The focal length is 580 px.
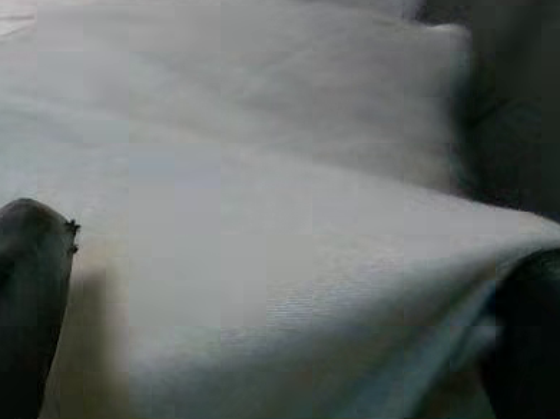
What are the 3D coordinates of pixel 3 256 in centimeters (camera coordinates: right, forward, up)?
(-3.5, 7.1, -0.6)

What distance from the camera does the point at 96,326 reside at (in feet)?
0.305

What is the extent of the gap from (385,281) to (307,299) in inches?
0.47

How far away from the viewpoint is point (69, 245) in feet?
0.272

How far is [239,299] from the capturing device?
0.093 m

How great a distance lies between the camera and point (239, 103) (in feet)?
1.007

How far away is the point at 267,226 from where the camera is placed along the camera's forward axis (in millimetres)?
111

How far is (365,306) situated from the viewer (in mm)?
88

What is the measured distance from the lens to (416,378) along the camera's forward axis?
89 mm

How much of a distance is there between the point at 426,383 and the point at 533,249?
0.081 feet

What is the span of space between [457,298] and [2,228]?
0.066 metres

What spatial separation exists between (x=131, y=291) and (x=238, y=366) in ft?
0.088

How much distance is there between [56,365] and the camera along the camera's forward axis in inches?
3.45

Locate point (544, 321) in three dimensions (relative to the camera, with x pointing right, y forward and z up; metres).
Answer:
(0.035, 0.081, -0.015)

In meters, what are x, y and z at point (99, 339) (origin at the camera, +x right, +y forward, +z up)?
(-0.029, 0.091, -0.021)

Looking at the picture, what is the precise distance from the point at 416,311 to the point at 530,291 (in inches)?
0.61

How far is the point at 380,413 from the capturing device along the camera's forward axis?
0.090 meters
